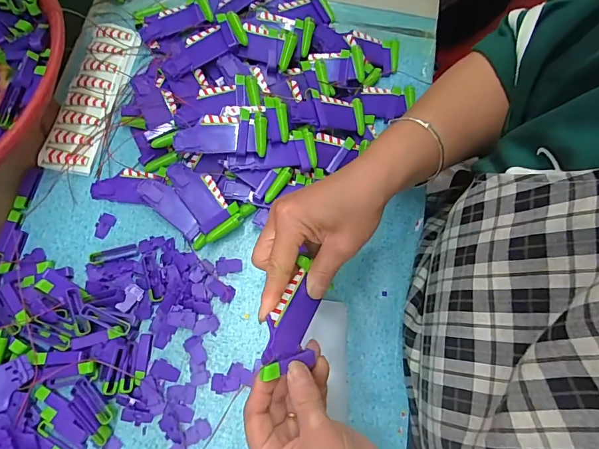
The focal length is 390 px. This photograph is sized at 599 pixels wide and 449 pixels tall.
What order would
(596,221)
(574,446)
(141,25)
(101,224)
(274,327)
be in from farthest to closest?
(141,25)
(101,224)
(274,327)
(596,221)
(574,446)

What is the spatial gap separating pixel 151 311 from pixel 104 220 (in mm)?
109

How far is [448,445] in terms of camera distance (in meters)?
0.25

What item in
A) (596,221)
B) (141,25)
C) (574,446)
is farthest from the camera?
(141,25)

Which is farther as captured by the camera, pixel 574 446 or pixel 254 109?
pixel 254 109

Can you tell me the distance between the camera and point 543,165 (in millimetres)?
269

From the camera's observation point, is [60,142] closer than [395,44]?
Yes

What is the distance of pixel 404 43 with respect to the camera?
494 millimetres

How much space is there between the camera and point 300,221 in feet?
0.92

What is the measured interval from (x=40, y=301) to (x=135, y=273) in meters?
0.08

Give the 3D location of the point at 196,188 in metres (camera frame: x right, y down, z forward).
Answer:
(-0.106, -0.036, 0.398)

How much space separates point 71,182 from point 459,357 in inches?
15.92

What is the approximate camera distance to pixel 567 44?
302 mm

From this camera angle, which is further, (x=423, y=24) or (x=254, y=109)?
(x=423, y=24)

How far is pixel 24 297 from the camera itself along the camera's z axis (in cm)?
35.3

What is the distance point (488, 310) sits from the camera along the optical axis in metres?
0.26

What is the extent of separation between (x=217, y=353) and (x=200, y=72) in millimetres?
292

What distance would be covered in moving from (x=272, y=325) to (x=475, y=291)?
0.14 m

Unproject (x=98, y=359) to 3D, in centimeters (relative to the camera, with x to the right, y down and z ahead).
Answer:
(-17.9, 12.0, 33.9)

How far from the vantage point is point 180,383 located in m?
0.36

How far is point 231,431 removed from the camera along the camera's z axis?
1.157 ft

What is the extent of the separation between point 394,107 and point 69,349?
420 mm

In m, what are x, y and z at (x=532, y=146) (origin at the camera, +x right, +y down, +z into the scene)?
(0.159, -0.054, 0.280)
